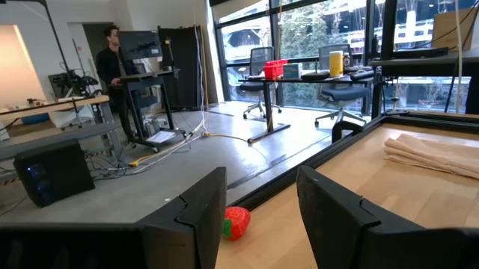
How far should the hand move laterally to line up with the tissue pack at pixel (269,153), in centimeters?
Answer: No tissue pack in this image
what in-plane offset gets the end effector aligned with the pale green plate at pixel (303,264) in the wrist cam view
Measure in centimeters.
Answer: No pale green plate in this image
